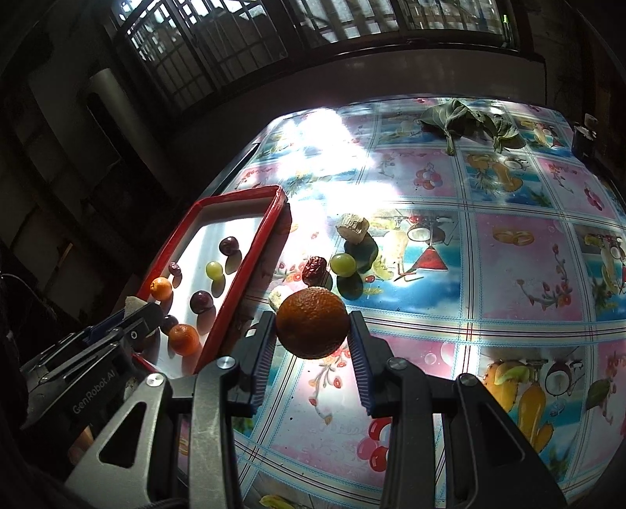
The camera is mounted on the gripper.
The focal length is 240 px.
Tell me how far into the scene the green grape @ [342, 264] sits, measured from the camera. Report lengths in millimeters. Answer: I'd say 225 millimeters.
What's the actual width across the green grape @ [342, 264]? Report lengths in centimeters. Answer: Around 2.5 centimeters, I'd say.
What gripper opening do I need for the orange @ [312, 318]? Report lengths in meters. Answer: The orange @ [312, 318]: about 0.034 meters.
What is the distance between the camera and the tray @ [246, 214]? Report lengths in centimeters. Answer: Around 36.9 centimeters.
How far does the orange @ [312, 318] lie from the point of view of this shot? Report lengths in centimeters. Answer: Close to 10.3 centimeters.
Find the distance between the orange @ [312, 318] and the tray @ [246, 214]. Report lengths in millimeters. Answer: approx 300 millimeters
